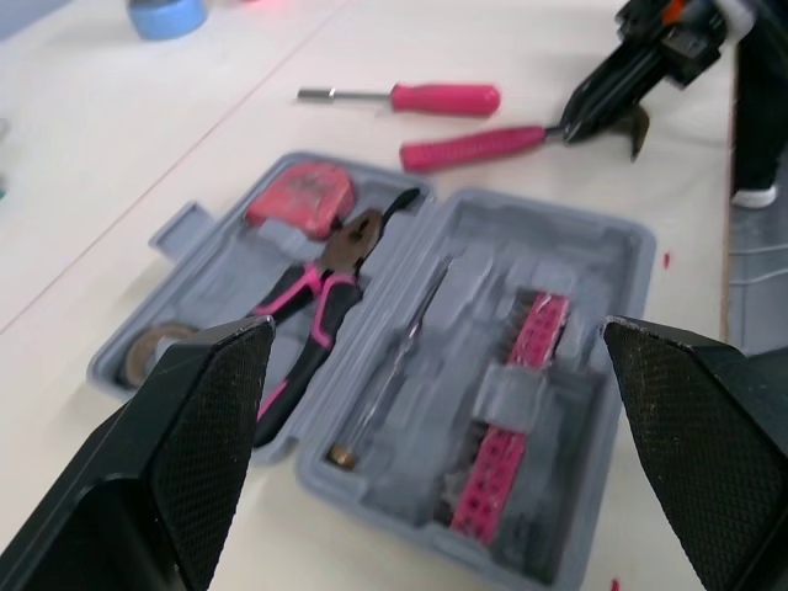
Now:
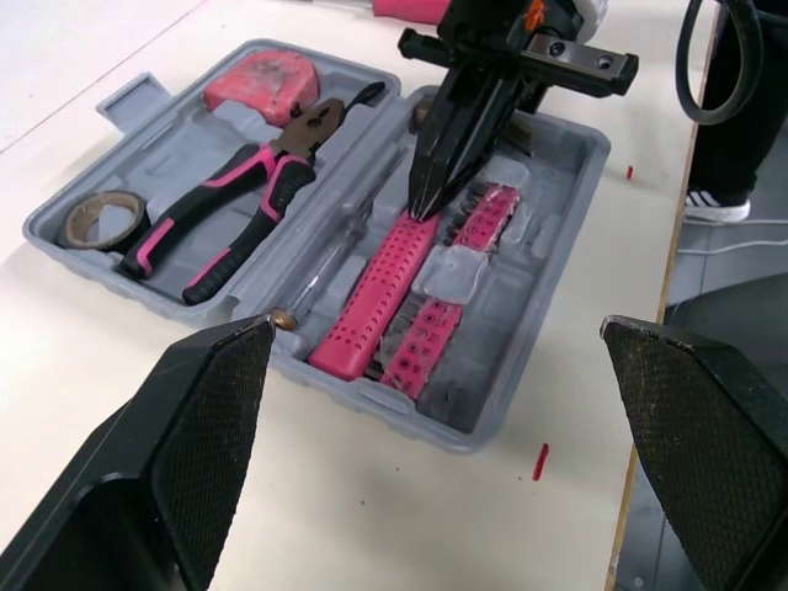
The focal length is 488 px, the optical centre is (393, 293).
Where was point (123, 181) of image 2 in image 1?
[176, 310]
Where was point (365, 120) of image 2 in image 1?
[405, 229]
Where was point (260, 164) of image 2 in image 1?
[307, 287]
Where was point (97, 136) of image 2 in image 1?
[144, 263]
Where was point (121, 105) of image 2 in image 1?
[171, 236]
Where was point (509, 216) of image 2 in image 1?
[561, 327]
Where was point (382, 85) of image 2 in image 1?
[417, 191]
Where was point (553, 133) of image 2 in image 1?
[593, 231]
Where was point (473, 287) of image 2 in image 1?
[535, 411]
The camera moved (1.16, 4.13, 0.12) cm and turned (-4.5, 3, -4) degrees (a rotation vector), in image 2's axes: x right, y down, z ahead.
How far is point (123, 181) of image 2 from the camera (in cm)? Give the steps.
Same point in image 1: (176, 310)
Lens distortion: small
With the camera's turn undone = (176, 310) rotated by (4.5, -3, 4) degrees = (145, 255)
Shift in y = 255 - 181 = 74 px
Pixels from centre = 255 - 293 = -38 px
Depth = (focal length * move down - pixels from centre * move ahead) / shift = (488 * 4.13 - (-38) * 0.12) / 74 = (2015.44 - (-4.56)) / 74 = 2020 / 74 = 27.3 cm
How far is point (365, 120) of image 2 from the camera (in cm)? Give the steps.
Same point in image 1: (405, 229)
Lens distortion: small
With the camera's turn undone = (405, 229) rotated by (4.5, -3, 4) degrees = (385, 190)
Shift in y = 190 - 120 = 70 px
Pixels from centre = 190 - 293 = -103 px
Depth = (focal length * move down - pixels from centre * move ahead) / shift = (488 * 4.13 - (-103) * 0.12) / 70 = (2015.44 - (-12.36)) / 70 = 2027.8 / 70 = 29.0 cm
